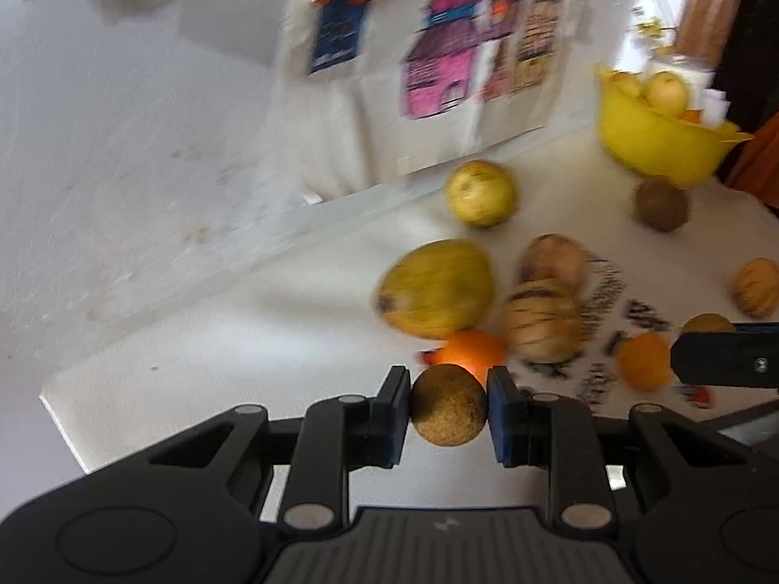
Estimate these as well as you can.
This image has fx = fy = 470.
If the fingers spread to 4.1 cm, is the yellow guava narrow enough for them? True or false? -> false
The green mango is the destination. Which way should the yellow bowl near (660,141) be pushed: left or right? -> left
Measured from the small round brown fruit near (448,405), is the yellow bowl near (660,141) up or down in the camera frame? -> up
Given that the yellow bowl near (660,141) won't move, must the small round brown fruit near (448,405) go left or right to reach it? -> right
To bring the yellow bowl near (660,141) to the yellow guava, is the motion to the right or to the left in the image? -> left
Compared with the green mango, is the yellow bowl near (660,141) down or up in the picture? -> up
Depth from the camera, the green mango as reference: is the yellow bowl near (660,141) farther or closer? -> farther
